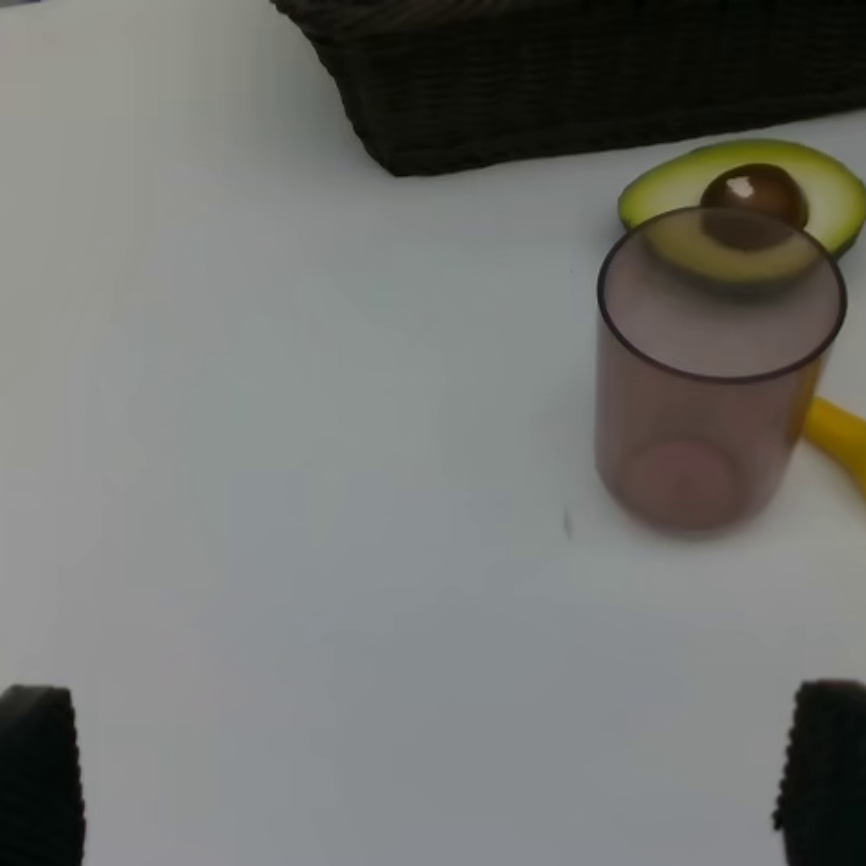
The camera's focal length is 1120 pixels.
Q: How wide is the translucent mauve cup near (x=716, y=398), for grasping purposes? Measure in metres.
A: approximately 0.062 m
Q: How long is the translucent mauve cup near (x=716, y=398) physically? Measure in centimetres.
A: approximately 10.4 cm
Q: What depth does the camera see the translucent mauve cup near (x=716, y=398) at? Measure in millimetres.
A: approximately 303 mm
